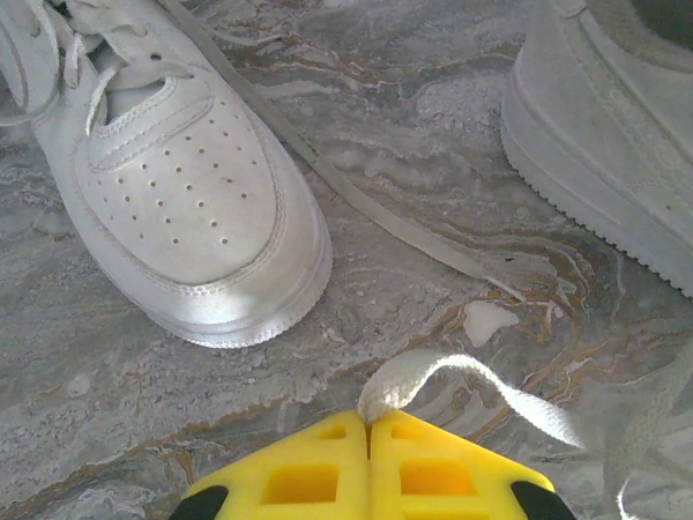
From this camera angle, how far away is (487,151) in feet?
0.717

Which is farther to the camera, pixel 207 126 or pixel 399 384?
pixel 207 126

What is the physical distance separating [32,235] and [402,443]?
247mm

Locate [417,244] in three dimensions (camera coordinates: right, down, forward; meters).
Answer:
(0.032, -0.007, 0.203)

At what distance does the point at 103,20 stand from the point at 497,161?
0.174m

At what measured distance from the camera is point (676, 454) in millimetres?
154

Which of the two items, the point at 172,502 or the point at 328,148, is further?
the point at 328,148

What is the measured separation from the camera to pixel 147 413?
192 mm

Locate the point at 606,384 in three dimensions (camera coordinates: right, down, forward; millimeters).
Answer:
(99, 47, 167)

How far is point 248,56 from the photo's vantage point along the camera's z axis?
27.4 cm

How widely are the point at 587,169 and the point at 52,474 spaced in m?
0.243

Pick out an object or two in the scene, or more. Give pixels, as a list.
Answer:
- flat white lace (538, 414)

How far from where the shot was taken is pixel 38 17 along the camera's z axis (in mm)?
171

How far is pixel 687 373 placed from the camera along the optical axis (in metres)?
0.160

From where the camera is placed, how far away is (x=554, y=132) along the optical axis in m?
0.168

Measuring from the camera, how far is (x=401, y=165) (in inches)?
8.79

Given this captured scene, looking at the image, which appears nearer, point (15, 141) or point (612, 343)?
point (612, 343)

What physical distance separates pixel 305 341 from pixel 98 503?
10.3 cm
